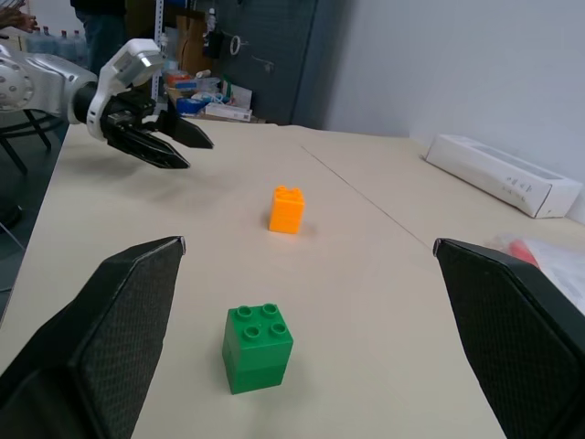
Query: In this image, which is closer: pixel x=259, y=224 or the green cube at x=258, y=345?
(A) pixel x=259, y=224 (B) the green cube at x=258, y=345
Result: (B) the green cube at x=258, y=345
Query: In this image, which is closer: the orange-yellow cube at x=286, y=208 or pixel x=260, y=312?
(A) pixel x=260, y=312 (B) the orange-yellow cube at x=286, y=208
Result: (A) pixel x=260, y=312
Query: In this image, which is closer: pixel x=122, y=62 or pixel x=558, y=194?
(A) pixel x=122, y=62 (B) pixel x=558, y=194
Result: (A) pixel x=122, y=62
